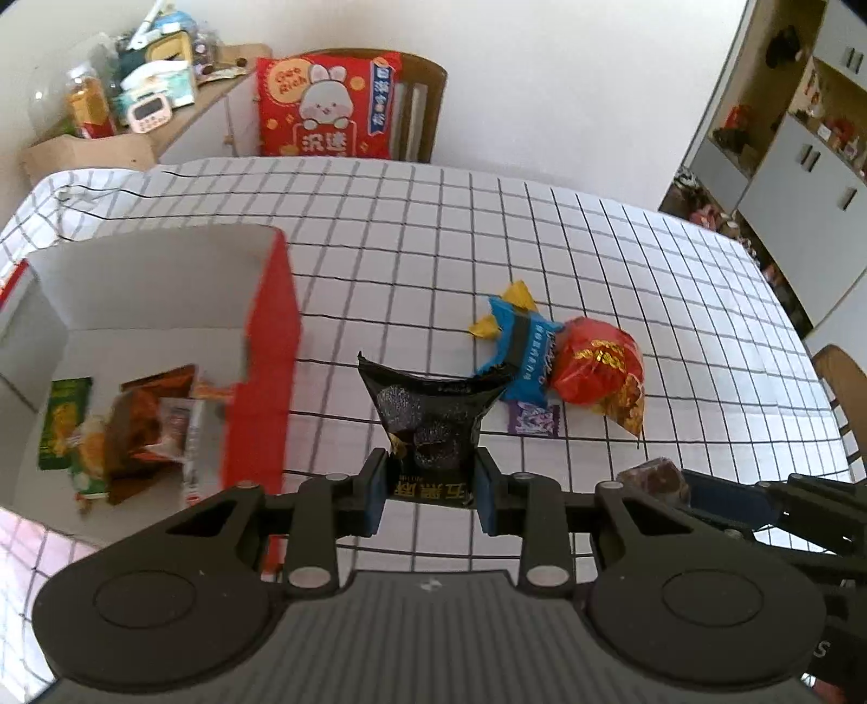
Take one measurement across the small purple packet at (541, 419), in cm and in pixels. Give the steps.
Actual span: about 3.9 cm
Opposite edges: (509, 417), (559, 421)
Span in pixels = sqrt((559 - 509)^2 + (421 - 417)^2) = 50 px
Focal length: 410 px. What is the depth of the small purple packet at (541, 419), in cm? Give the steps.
Depth = focal length * actual span / span in pixels = 410 * 3.9 / 50 = 32.0 cm
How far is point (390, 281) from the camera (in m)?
0.378
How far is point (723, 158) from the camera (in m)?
1.932
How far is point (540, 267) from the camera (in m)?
0.415
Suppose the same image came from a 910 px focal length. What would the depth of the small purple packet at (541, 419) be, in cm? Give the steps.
Depth = focal length * actual span / span in pixels = 910 * 3.9 / 50 = 71.0 cm
